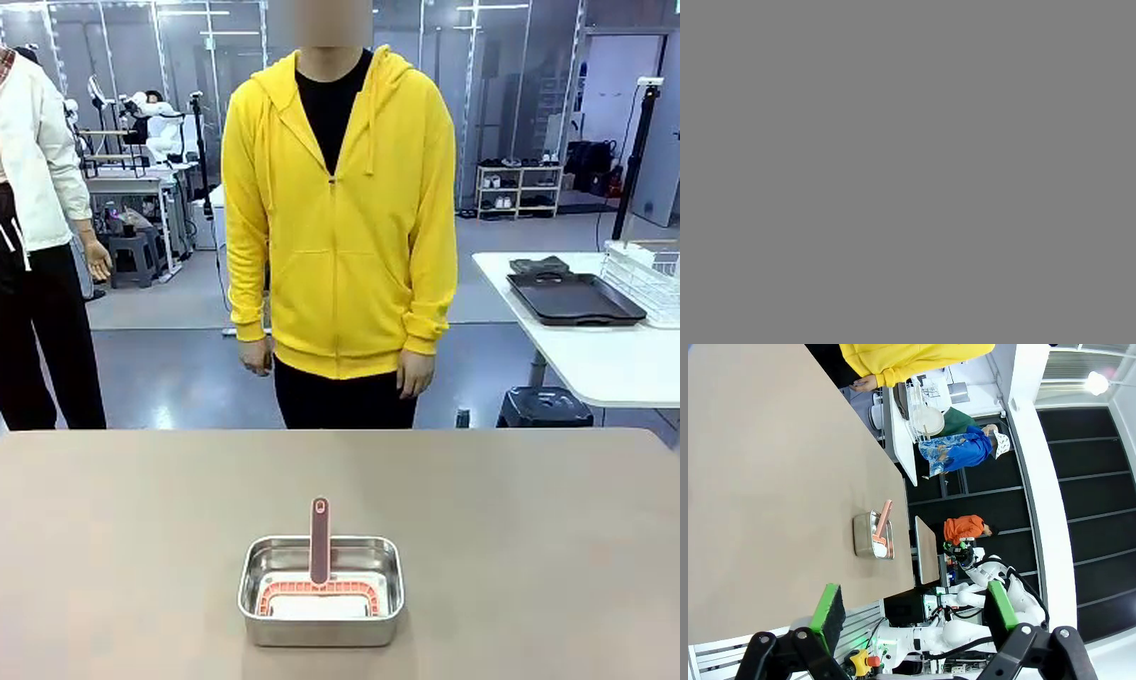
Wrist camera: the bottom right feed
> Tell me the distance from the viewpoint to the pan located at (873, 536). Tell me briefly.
67.5 cm, roughly.
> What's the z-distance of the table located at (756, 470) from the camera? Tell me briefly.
It's about 32.9 cm away.
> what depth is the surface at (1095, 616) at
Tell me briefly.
I'd estimate 374.2 cm.
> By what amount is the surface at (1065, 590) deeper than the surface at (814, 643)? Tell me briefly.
It's 393.0 cm farther away.
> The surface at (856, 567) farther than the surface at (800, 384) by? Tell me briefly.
Something like 16.8 cm.
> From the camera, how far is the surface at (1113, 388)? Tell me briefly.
381.4 cm.
